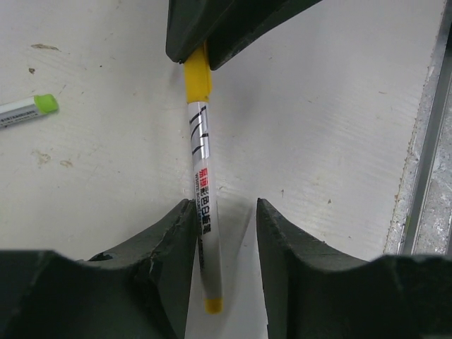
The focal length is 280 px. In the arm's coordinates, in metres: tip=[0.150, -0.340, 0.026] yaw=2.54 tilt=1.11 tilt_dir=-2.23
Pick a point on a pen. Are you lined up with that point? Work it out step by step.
Pen: pixel (198, 82)
Spot straight below the gripper: (225, 207)
Error right in the image ~ -0.016 m
Error up in the image ~ 0.056 m
Image right, in the arm's axes = (cos(yaw), sin(yaw)) = (cos(2.54), sin(2.54)) = (-0.824, 0.566)
Image up, in the arm's axes = (-sin(yaw), cos(yaw)) = (-0.566, -0.824)
Move = error right * image right + error up * image up = -0.016 * (-0.824, 0.566) + 0.056 * (-0.566, -0.824) = (-0.019, -0.055) m
Target = tip + move = (0.150, -0.340) + (-0.019, -0.055) = (0.131, -0.395) m
Distance to move = sqrt((-0.019)**2 + (-0.055)**2) = 0.058 m
Lined up (within 0.02 m)? 0.058 >= 0.02, so no
